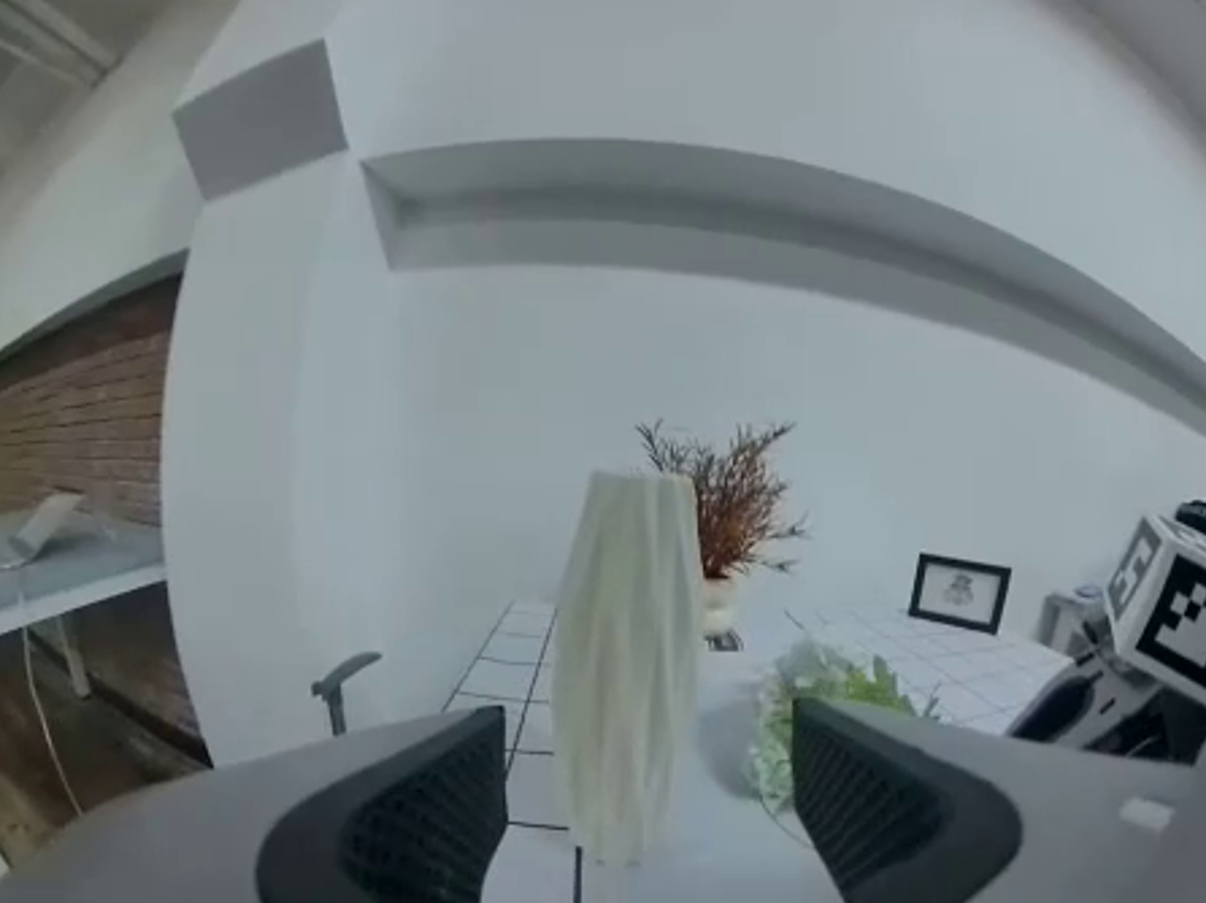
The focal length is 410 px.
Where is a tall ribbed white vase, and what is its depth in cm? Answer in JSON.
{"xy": [625, 642], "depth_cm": 15.9}
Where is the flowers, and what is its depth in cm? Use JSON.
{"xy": [774, 717], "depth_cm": 26.0}
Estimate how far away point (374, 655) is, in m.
0.494
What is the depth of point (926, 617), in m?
0.613
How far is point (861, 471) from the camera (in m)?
0.737
